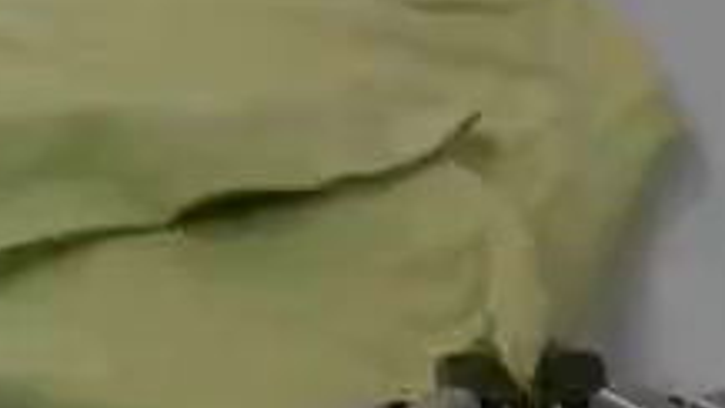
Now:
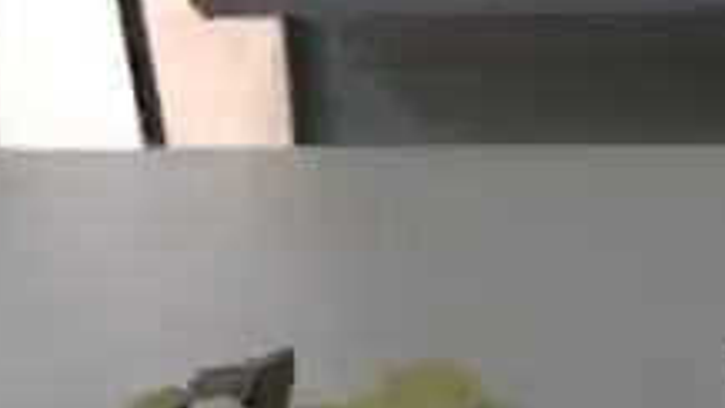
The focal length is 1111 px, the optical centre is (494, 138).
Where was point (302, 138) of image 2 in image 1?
out of view
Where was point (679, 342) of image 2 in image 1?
out of view
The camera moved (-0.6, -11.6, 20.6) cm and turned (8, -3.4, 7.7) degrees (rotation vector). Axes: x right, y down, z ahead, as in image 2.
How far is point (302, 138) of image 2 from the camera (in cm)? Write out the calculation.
Match in image 1: out of view, so can't triangulate
Depth: about 149.9 cm
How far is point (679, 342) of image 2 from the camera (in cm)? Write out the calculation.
Match in image 1: out of view, so can't triangulate
Depth: about 35.7 cm
